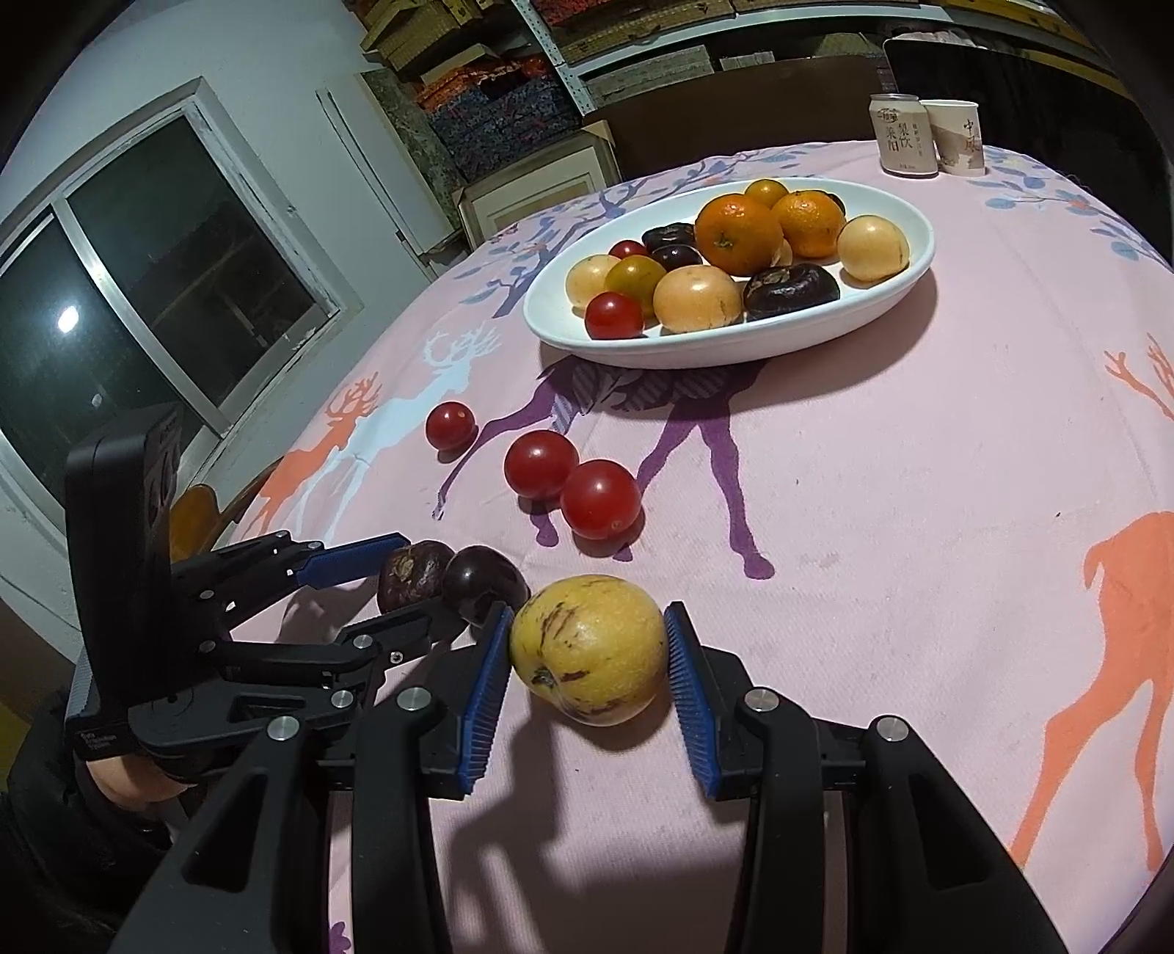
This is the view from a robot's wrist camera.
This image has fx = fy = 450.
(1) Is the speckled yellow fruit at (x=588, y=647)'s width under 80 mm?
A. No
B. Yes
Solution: B. Yes
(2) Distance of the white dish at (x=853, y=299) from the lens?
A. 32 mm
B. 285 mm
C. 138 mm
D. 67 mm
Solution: C. 138 mm
